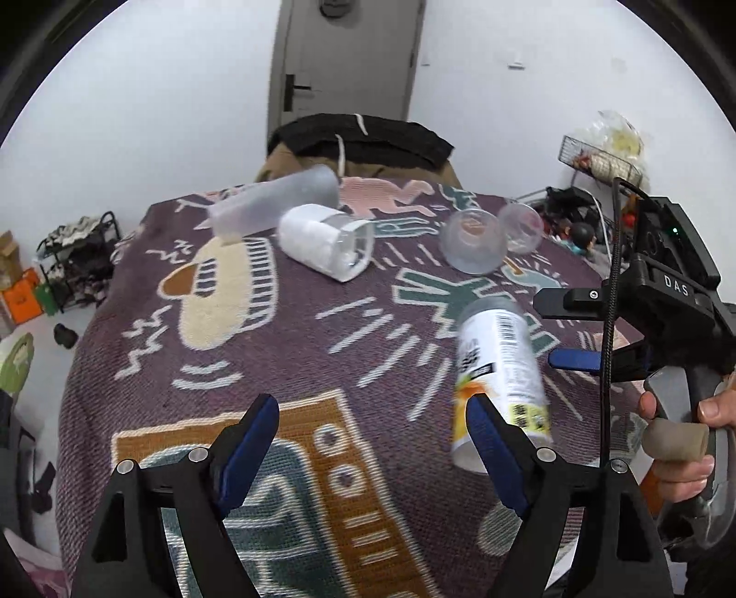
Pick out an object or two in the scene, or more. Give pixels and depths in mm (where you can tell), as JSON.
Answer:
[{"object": "white labelled cup", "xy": [502, 376], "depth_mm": 153}, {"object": "patterned cloth", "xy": [284, 350], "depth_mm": 222}, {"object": "white-sleeved glass", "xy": [327, 242]}, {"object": "wire basket", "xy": [598, 158]}, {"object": "tall frosted tumbler", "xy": [272, 204], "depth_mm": 352}]

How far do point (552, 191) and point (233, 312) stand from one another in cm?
75.1

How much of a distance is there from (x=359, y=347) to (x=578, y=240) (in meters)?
0.54

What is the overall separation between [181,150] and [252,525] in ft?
5.74

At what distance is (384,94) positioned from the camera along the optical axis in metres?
1.36

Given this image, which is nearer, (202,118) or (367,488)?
(367,488)

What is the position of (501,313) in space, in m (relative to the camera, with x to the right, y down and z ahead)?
(0.097, -0.005, 0.195)

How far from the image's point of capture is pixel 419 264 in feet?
1.16

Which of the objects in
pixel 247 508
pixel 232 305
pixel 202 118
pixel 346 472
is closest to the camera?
pixel 247 508

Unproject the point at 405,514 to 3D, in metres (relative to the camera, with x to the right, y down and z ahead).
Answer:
(0.021, 0.115, 0.139)

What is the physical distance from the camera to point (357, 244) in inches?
12.76

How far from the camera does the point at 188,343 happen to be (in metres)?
0.21

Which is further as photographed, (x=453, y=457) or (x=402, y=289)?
(x=402, y=289)

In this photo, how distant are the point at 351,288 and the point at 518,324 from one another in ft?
0.56

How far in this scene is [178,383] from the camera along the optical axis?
17.9 centimetres

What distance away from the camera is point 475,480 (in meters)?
0.16

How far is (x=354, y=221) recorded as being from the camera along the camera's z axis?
0.907 ft

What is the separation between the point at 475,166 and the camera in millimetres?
1162
